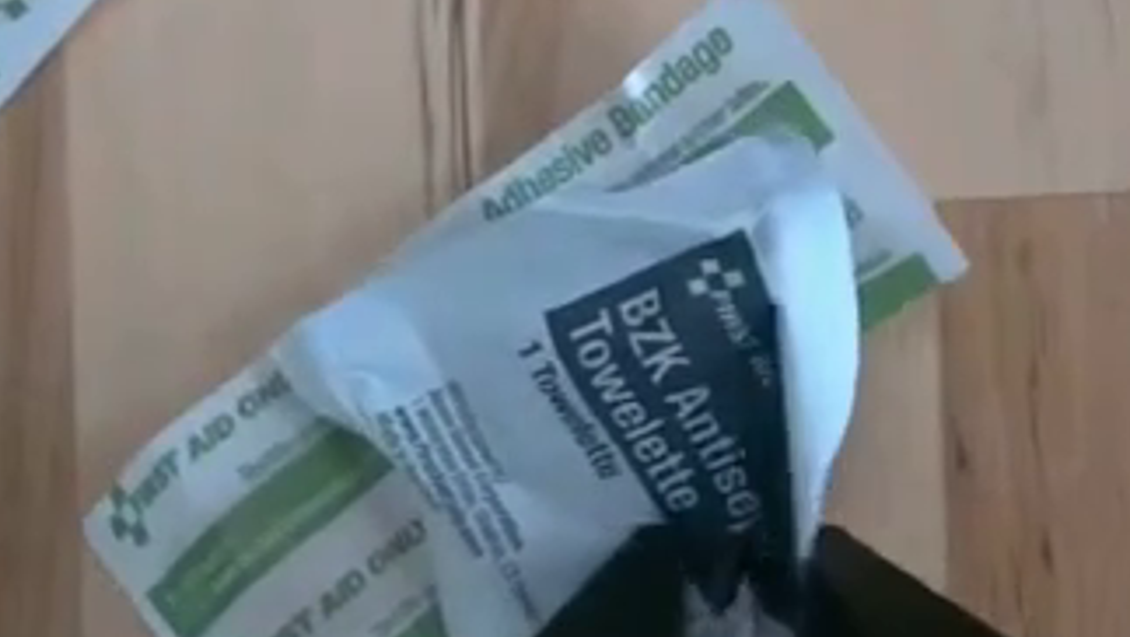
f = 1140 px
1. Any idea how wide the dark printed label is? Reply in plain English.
Edge to edge, the dark printed label spans 1.5 centimetres.
